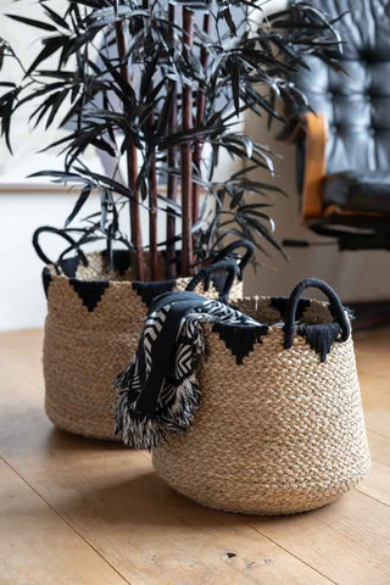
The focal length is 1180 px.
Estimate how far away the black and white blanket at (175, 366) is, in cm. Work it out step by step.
Opposite edges: (219, 300), (125, 444)
Actual size: about 29.0 cm
Apparent size = sqrt((219 - 125)^2 + (444 - 300)^2) = 172 px
Depth = focal length * actual size / apparent size = 1180 * 29.0 / 172 = 199.0 cm
